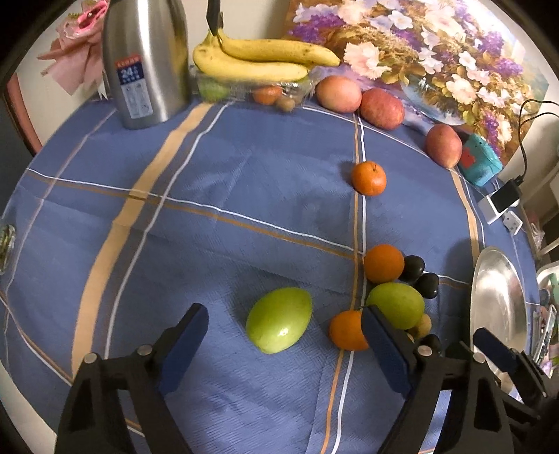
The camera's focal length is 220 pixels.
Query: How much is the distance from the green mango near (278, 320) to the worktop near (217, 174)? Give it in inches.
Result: 6.0 inches.
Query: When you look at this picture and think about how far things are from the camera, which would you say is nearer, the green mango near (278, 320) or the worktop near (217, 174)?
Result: The green mango.
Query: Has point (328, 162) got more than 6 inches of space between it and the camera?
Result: Yep.
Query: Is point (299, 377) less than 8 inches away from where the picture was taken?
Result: Yep.
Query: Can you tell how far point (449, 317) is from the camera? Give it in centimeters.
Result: 17.4 centimeters.
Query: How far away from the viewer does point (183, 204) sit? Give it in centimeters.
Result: 18.2 centimeters.
